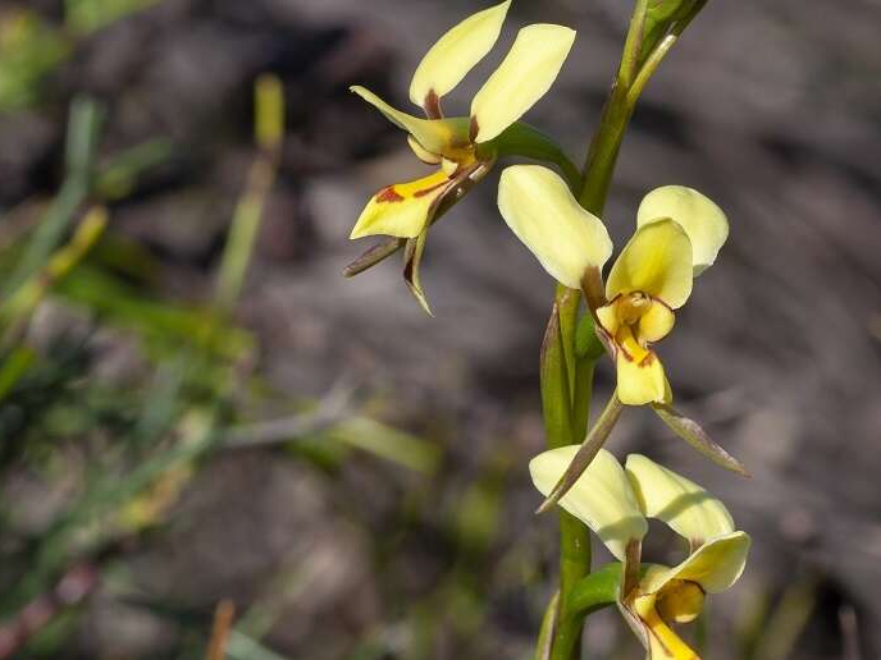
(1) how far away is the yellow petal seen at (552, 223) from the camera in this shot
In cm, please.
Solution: Its depth is about 18.5 centimetres.
